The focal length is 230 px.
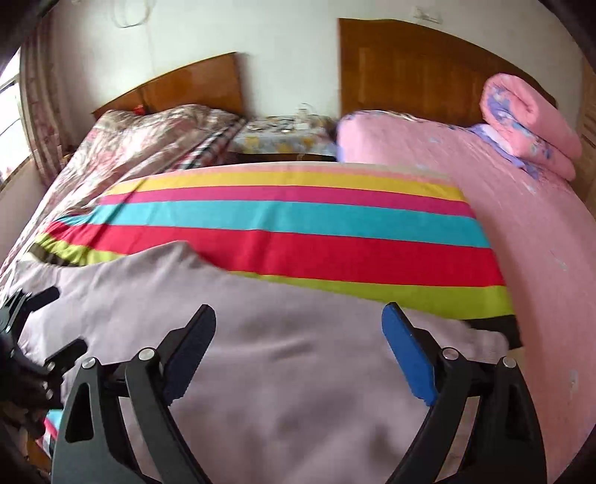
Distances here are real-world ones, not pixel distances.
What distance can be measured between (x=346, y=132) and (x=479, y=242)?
0.801 meters

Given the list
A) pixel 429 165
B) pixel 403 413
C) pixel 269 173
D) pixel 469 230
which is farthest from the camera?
pixel 429 165

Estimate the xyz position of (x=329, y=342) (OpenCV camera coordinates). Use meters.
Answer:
(0.023, 0.076, 0.169)

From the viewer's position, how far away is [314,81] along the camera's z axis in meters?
1.136

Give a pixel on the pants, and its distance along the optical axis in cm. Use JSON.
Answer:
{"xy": [261, 335], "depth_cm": 17.8}

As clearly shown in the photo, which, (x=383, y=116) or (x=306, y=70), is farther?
(x=306, y=70)

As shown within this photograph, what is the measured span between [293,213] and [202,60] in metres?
1.480

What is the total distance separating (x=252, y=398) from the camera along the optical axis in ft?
0.473

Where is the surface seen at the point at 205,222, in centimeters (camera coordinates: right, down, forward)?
(-12.8, -3.2, 29.1)

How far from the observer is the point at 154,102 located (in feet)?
3.960

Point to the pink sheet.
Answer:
(522, 242)

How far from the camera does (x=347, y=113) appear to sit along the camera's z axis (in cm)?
112.5

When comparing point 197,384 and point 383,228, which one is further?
point 383,228

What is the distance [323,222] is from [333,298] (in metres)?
0.114

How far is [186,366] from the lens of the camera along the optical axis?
7.4 centimetres

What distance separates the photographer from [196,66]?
1.030m

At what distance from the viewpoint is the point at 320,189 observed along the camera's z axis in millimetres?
324

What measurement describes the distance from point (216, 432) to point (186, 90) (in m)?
1.745

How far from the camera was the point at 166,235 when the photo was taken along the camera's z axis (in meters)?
0.279
